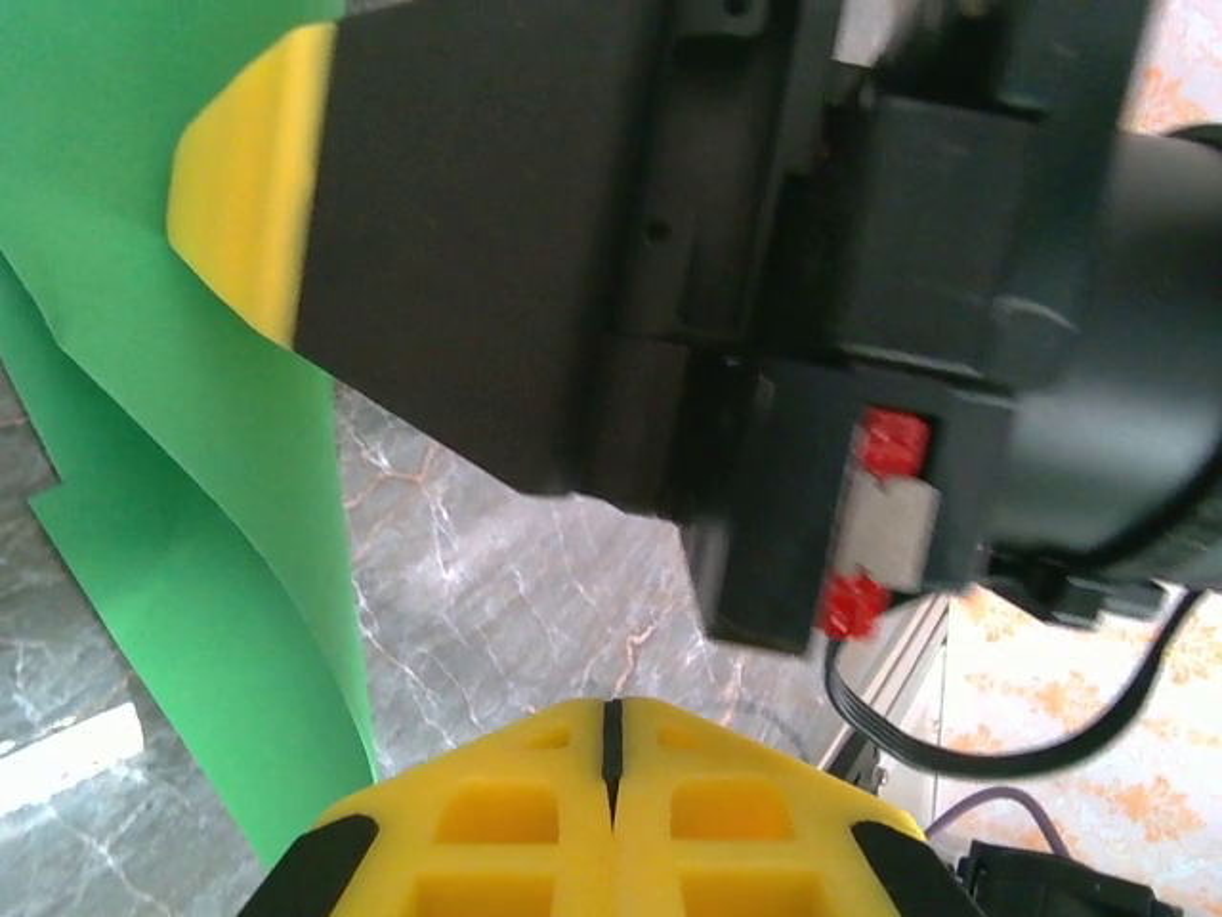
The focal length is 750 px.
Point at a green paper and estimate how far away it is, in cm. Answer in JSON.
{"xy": [193, 516], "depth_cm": 11.4}
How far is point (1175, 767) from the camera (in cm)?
55.7
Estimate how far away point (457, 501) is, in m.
0.158
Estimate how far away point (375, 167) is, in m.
0.081
